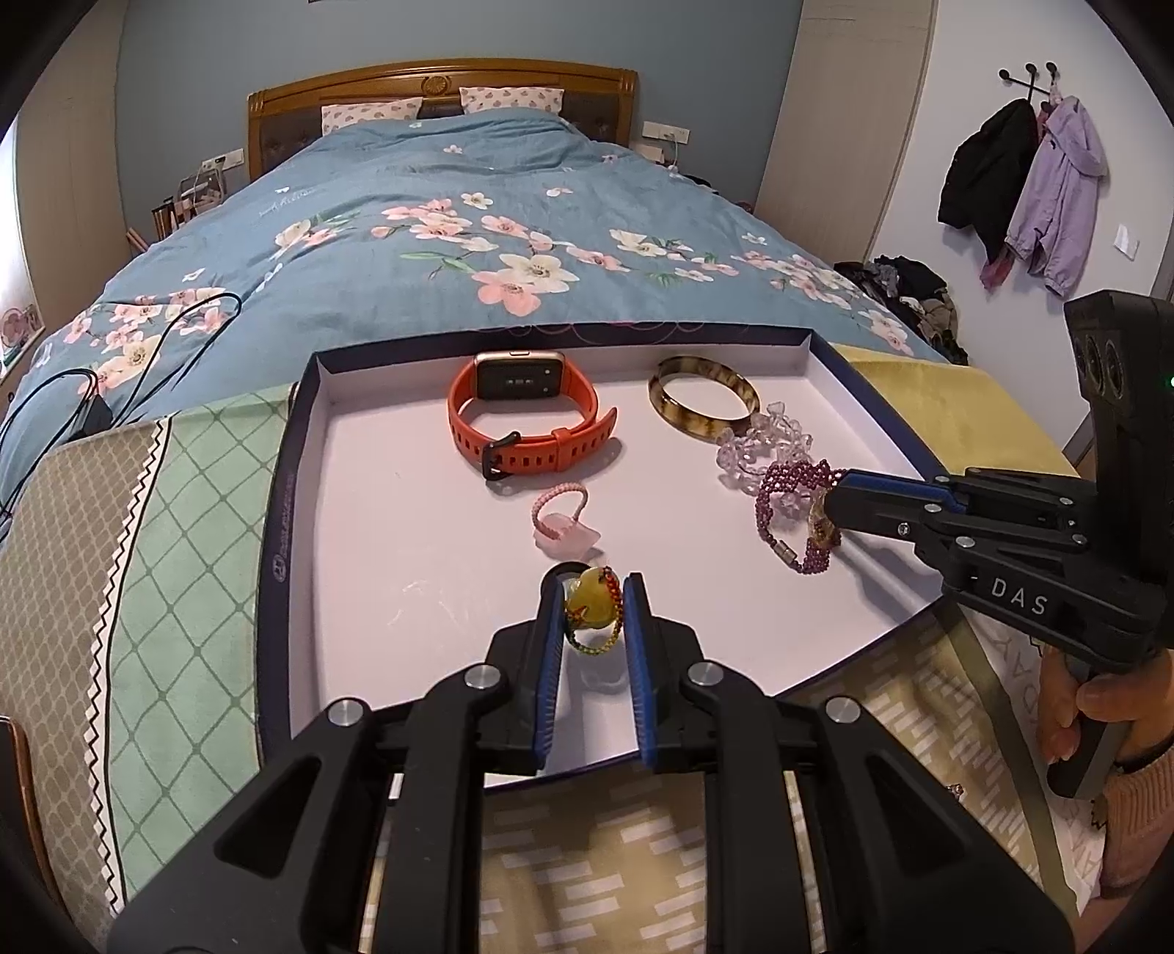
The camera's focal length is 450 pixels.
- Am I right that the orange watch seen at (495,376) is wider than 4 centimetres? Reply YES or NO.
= YES
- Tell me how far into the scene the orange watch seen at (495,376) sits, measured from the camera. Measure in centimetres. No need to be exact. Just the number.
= 20
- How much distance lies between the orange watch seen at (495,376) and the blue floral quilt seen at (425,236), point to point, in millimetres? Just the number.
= 393
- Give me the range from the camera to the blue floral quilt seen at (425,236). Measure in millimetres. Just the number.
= 470
